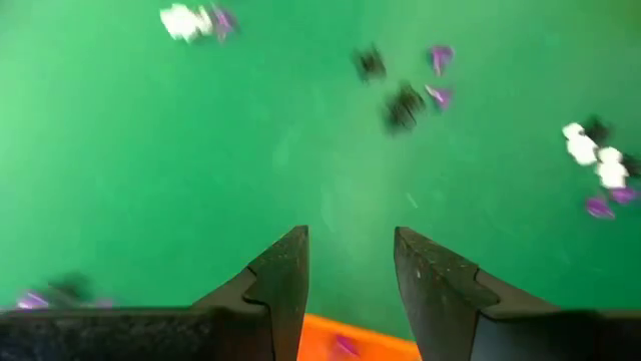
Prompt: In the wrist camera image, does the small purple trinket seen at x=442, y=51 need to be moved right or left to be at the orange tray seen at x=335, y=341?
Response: Left.

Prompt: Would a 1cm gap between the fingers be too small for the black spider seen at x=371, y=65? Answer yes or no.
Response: Yes.

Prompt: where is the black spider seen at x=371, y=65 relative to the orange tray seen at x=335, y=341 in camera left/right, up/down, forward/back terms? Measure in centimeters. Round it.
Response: 3cm right, 22cm up, 4cm forward.

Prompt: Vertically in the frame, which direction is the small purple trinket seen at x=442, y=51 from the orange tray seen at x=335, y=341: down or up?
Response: Up.

